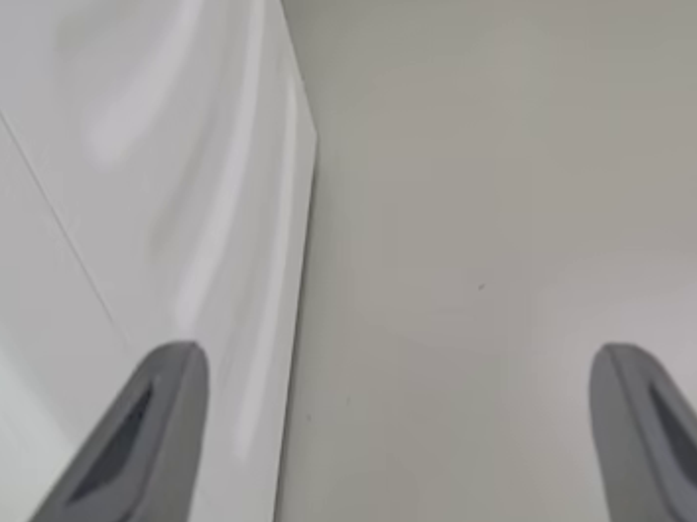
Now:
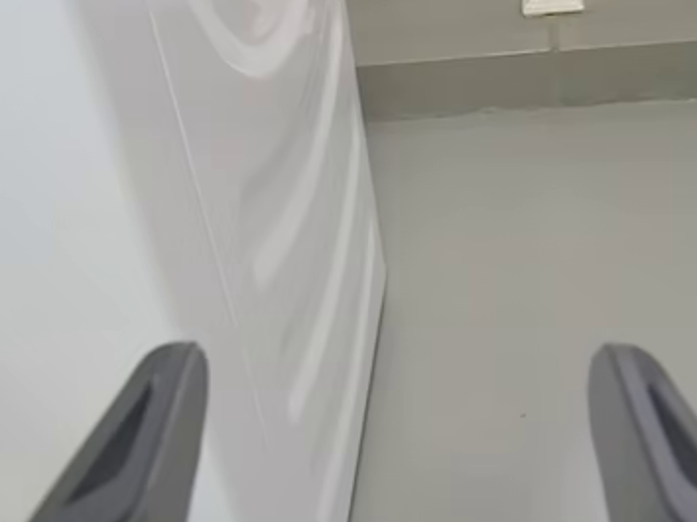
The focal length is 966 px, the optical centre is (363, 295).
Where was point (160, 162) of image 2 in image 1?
out of view
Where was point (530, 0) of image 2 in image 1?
out of view
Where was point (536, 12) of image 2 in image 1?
out of view
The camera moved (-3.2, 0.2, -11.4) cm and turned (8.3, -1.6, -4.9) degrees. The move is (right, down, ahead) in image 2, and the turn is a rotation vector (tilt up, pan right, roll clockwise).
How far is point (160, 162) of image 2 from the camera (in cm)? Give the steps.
In image 1: out of view, so can't triangulate
Depth by eye ≈ 36.2 cm
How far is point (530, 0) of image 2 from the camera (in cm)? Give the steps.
In image 1: out of view, so can't triangulate
Depth by eye ≈ 122.8 cm
